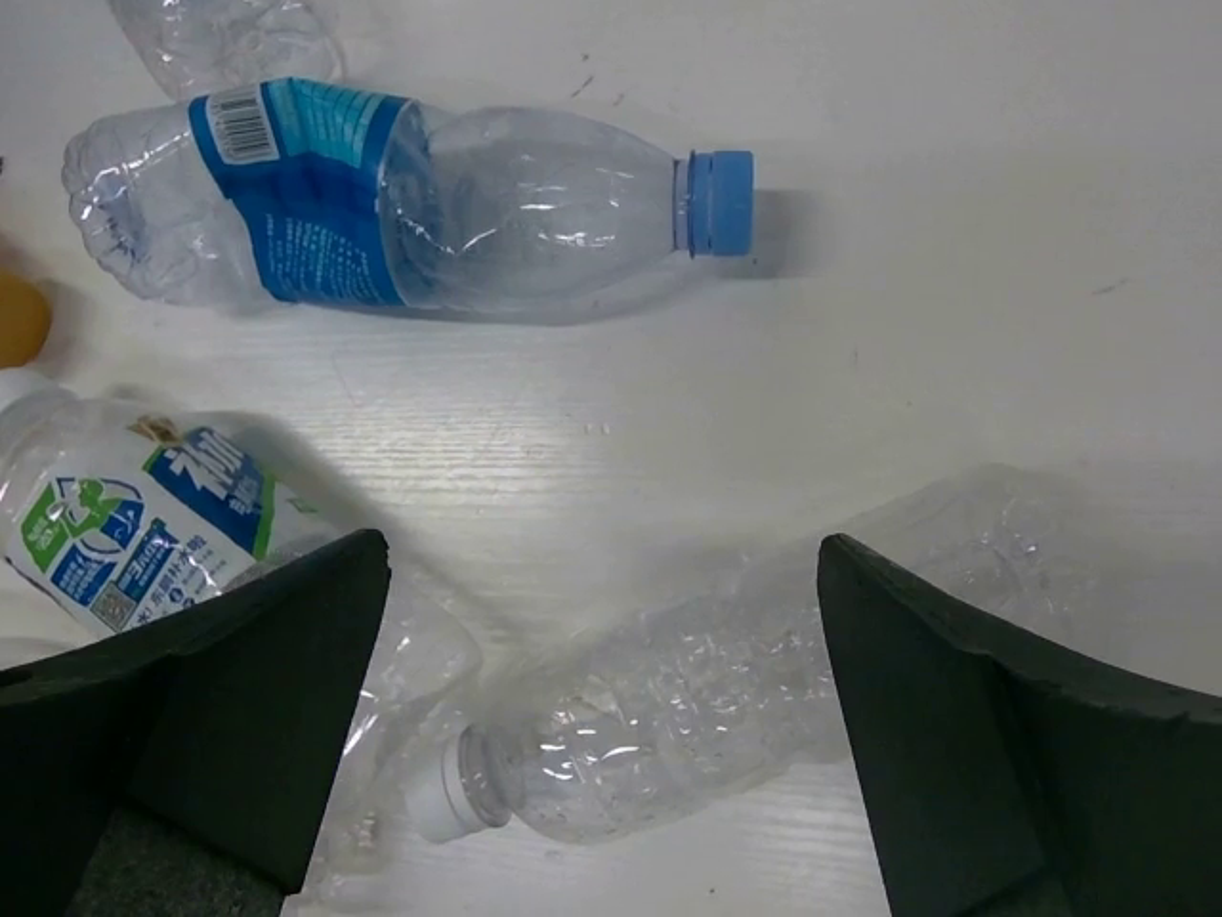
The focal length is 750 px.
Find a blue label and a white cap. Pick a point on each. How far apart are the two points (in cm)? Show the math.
Blue label: at (291, 148), depth ≈ 22.9 cm
White cap: at (443, 816), depth ≈ 22.6 cm
Gap across the image ≈ 21.0 cm
Depth gap = 22.9 - 22.6 = 0.3 cm
Total distance = √(gap across the image² + depth gap²) = √(21.0² + 0.3²) = 21.0 cm
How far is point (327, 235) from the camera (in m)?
0.248
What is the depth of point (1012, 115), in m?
0.256
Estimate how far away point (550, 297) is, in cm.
25.2
